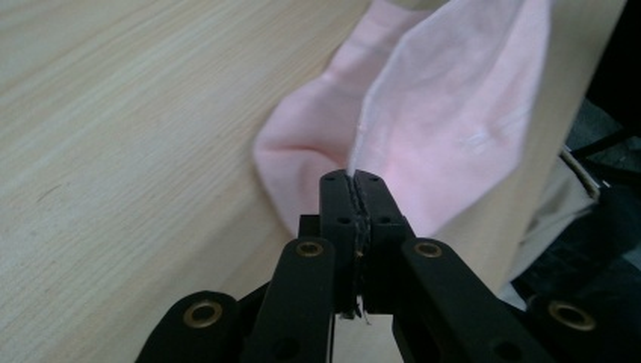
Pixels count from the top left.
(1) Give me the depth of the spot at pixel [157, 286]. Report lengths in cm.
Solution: Looks like 12.5 centimetres.
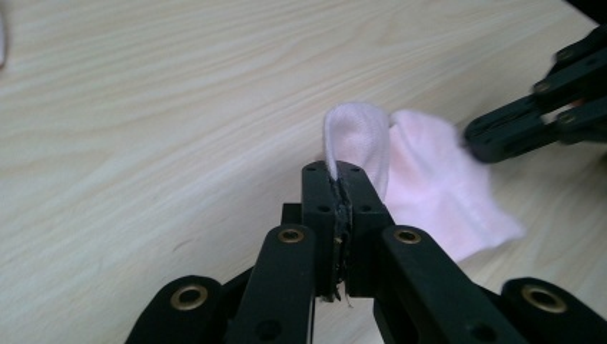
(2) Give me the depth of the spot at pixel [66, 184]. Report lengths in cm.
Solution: Looks like 13.9 centimetres.
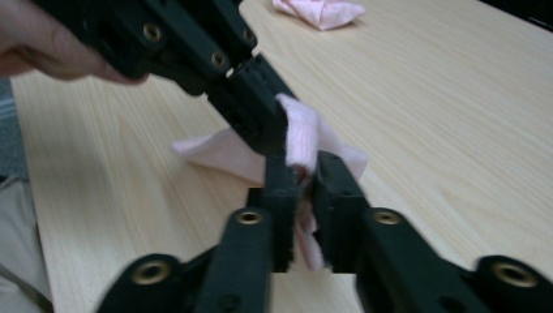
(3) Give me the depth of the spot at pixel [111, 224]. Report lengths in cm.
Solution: Looks like 16.9 centimetres.
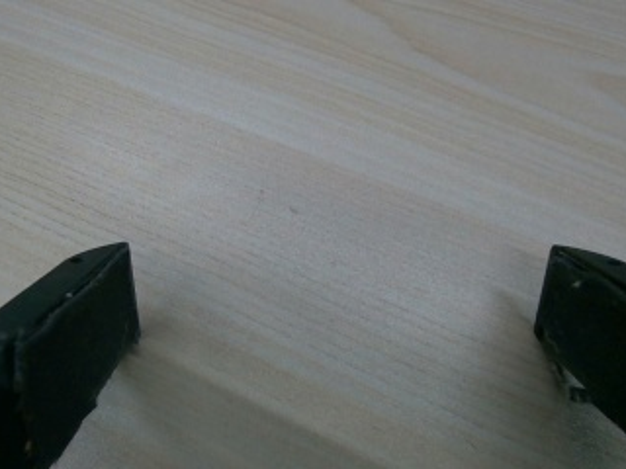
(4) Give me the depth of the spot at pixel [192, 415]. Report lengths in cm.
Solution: Looks like 9.1 centimetres.
